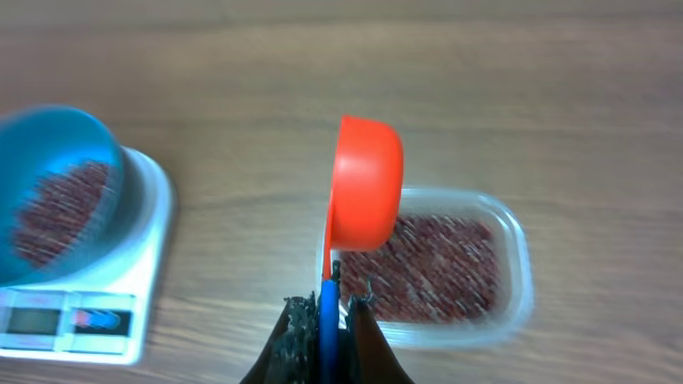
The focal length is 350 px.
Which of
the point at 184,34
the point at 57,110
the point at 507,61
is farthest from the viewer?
the point at 184,34

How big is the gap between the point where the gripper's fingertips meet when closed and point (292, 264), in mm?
267

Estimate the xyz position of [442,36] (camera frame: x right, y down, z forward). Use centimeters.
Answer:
(13.4, -19.9, 44.5)

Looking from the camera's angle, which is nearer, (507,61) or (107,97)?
(507,61)

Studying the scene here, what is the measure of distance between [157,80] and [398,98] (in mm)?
325

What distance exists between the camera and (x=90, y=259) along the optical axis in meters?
0.297

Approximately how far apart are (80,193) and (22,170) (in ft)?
0.233

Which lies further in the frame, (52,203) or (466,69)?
(466,69)

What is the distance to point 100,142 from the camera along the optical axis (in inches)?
14.06

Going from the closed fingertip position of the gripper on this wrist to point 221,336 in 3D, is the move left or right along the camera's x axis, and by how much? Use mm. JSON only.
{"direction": "left", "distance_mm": 114}

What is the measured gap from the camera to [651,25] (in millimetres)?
418

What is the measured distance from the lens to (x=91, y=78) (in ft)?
1.583

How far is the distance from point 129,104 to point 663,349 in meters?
0.631

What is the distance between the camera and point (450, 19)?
1.488ft

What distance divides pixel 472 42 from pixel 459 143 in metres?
0.149

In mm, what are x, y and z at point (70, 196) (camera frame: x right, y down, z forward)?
(-269, 6, 345)

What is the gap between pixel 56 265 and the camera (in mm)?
264

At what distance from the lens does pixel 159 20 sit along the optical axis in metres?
0.510

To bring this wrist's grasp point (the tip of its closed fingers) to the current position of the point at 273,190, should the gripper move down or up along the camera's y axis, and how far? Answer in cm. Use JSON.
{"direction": "up", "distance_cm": 3.5}

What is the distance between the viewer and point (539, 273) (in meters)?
0.327

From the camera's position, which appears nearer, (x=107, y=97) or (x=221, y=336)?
(x=221, y=336)

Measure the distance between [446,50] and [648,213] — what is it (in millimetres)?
279

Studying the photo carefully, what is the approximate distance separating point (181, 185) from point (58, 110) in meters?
0.133

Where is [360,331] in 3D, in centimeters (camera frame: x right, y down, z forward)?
(0.4, 2.9, 7.2)

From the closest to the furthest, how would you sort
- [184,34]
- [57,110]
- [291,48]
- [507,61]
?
[57,110], [507,61], [291,48], [184,34]

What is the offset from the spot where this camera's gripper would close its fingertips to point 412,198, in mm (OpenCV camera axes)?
(62, -28, 199)

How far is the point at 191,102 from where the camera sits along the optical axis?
0.447m
